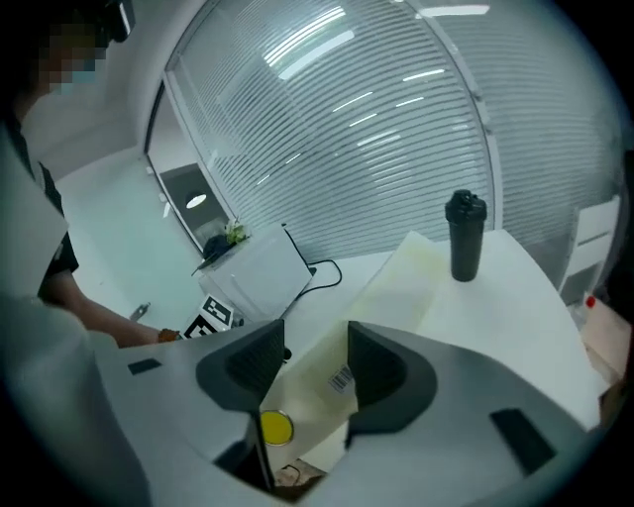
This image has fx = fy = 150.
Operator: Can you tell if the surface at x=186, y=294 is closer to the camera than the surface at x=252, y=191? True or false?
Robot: false
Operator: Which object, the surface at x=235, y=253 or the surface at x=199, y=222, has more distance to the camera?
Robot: the surface at x=199, y=222
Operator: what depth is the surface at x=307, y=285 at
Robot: 57.7 centimeters
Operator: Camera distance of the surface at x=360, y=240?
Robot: 57.6 centimeters
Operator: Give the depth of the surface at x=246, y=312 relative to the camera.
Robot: 38.3 centimeters
